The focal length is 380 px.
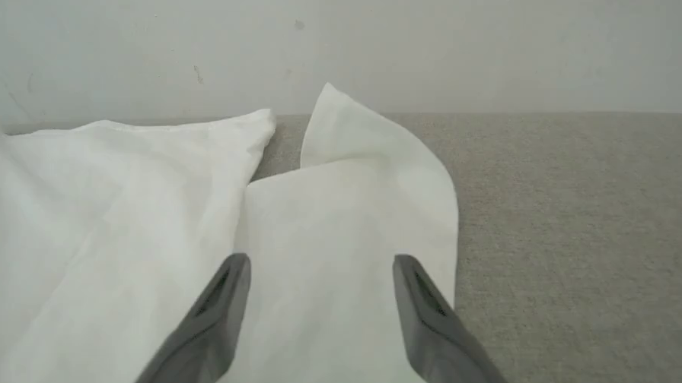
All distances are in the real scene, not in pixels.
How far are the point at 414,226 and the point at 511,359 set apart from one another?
66 millimetres

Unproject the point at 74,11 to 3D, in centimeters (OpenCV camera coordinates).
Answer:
(-28.5, -19.3, 39.2)

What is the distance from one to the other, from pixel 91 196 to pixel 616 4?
0.462 metres

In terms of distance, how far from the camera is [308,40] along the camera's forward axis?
399 millimetres

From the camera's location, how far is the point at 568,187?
0.206m

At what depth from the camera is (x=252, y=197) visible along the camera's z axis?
18.3 cm

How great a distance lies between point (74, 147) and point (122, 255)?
0.480 ft

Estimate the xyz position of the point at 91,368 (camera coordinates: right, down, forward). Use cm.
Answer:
(-8.4, 6.0, 11.8)

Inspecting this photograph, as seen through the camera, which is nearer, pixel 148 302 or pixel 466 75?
pixel 148 302

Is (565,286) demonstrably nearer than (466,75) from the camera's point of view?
Yes

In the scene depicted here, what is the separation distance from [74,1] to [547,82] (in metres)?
0.505

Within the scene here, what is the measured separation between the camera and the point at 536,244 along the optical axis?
168 mm

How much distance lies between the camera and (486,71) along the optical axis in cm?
40.8

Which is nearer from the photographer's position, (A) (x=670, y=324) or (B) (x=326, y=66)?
(A) (x=670, y=324)

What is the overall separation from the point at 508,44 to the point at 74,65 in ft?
1.582

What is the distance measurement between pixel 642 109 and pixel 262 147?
16.61 inches

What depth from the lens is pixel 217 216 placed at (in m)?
0.177

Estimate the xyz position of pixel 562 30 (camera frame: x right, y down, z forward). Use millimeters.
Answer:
(214, -156, 380)

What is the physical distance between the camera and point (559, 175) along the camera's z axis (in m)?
0.216

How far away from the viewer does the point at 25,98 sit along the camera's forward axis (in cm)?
46.0

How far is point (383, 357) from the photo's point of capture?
121 mm
